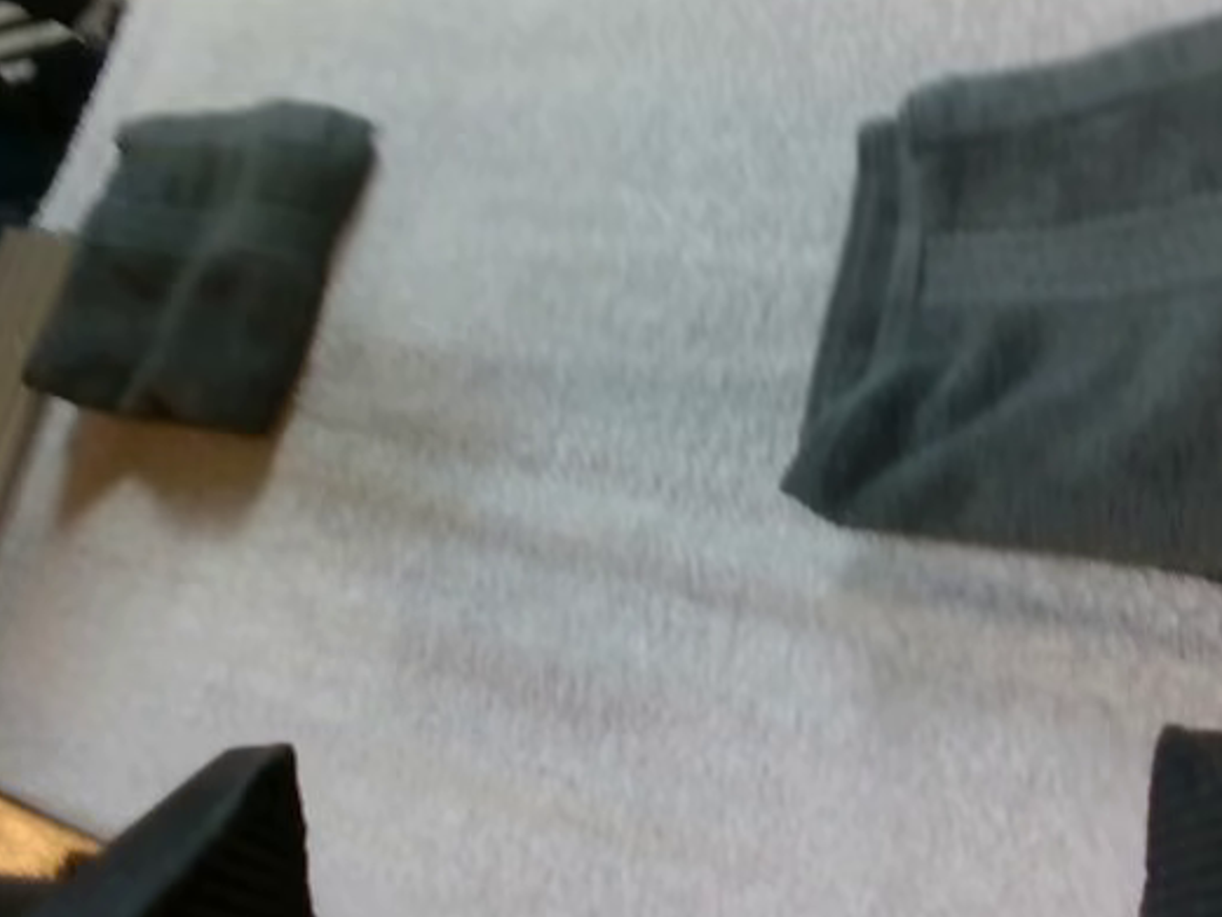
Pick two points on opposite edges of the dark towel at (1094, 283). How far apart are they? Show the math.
Physical size ≈ 14.9 cm
Endpoints: (1050, 549), (1135, 43)
Size in pixels = √((1135 − 1050)² + (549 − 43)²) = 513 px
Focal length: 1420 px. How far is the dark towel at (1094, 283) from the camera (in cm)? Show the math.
Distance from the camera = focal length × physical size / size in pixels = 1420 × 14.9 / 513 = 41.2 cm
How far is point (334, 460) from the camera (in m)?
0.562
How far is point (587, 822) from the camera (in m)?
0.448
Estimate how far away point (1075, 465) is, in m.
0.378
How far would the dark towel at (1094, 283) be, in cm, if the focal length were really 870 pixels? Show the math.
Distance from the camera = focal length × physical size / size in pixels = 870 × 14.9 / 513 = 25.3 cm
